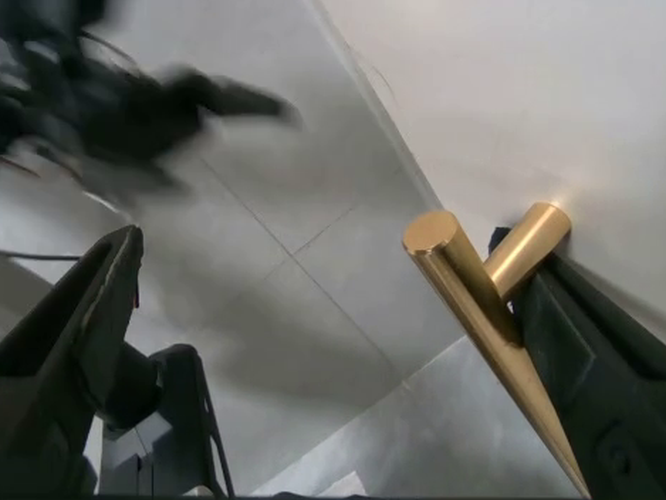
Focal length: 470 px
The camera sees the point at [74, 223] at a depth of 56.2 cm.
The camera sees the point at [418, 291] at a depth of 78.9 cm.
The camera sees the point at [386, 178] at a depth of 66.4 cm.
